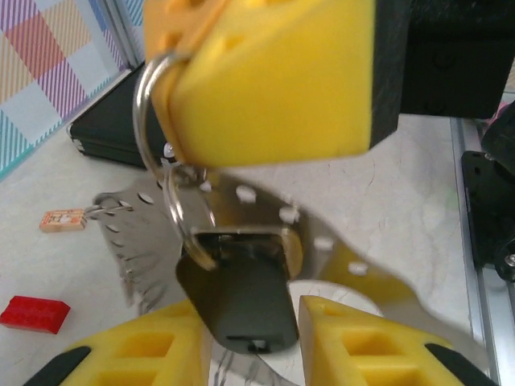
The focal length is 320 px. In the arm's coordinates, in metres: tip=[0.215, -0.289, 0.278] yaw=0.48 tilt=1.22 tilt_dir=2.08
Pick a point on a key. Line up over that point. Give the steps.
Key: at (241, 305)
Spot straight below the gripper: (255, 313)
Error right in the picture ≈ -0.002 m
Error up in the picture ≈ -0.008 m (measured in the arm's xy plane; from this camera angle, the point appears above the landing spot)
Picture right, in the arm's axes = (cos(yaw), sin(yaw)) = (cos(0.48), sin(0.48)) = (0.887, 0.462)
Picture up, in the arm's axes = (-sin(yaw), cos(yaw)) = (-0.462, 0.887)
Move = error right × picture right + error up × picture up = -0.002 × (0.887, 0.462) + (-0.008) × (-0.462, 0.887) = (0.002, -0.008) m
New position = tip + move = (0.215, -0.289) + (0.002, -0.008) = (0.217, -0.297) m
Distance to move = √(0.002² + (-0.008)²) = 0.008 m
Lined up before the move (within 0.02 m)? 0.008 < 0.02, so yes
